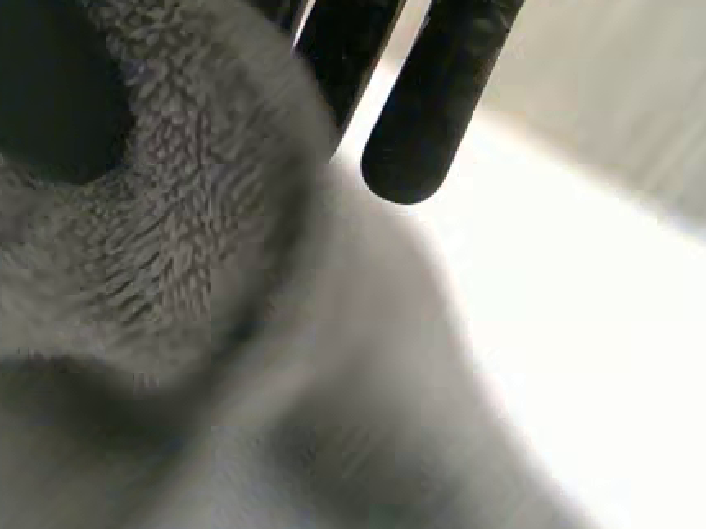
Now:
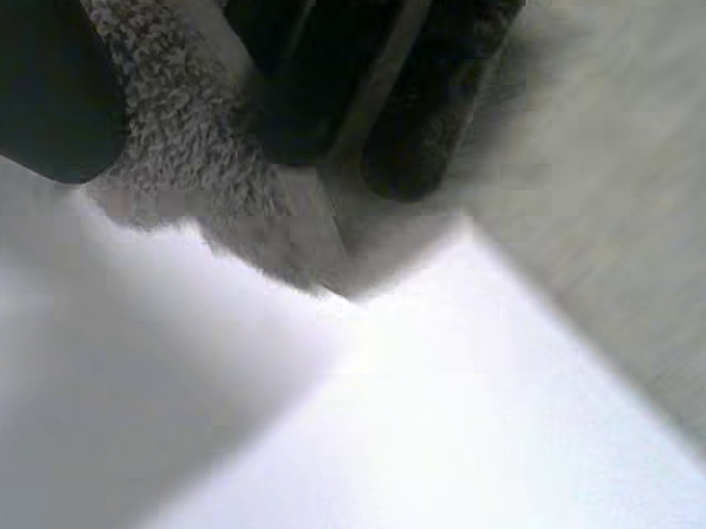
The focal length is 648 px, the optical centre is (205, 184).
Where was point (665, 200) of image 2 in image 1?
out of view
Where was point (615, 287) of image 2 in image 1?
out of view
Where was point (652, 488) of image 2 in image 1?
out of view
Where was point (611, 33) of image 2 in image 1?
out of view
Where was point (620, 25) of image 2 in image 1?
out of view
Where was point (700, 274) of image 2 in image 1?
out of view
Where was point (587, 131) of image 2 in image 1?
out of view
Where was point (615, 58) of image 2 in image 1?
out of view
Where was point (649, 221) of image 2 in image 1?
out of view
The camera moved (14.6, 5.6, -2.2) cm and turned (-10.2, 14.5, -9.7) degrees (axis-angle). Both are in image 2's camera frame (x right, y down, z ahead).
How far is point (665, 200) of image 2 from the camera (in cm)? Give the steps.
Match in image 1: out of view, so can't triangulate
Estimated depth ≈ 50.2 cm
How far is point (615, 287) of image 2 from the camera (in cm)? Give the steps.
Match in image 1: out of view, so can't triangulate
Estimated depth ≈ 53.0 cm
